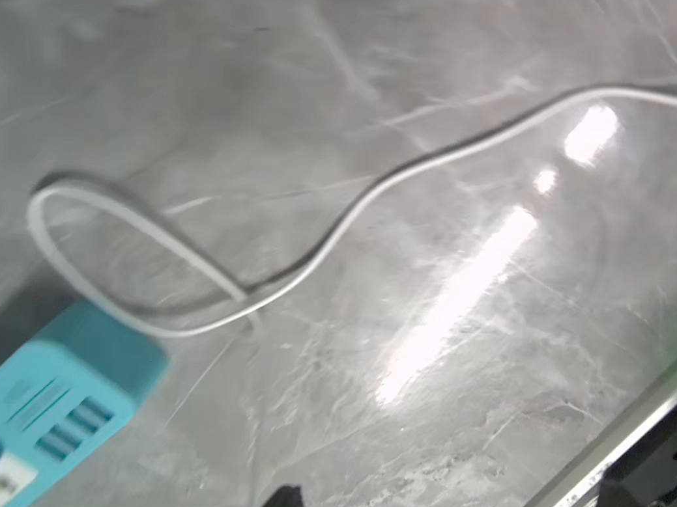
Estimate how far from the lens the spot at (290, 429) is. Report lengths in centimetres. Somewhere near 25.7 cm.
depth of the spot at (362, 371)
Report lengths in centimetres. The spot at (362, 371) sits about 23.6 cm away.
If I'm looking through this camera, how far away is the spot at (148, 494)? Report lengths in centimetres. Approximately 28.8 cm.
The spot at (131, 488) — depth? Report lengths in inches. 11.3 in, roughly.
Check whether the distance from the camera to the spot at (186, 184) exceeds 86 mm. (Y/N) Y
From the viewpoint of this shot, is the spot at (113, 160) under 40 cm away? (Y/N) Y
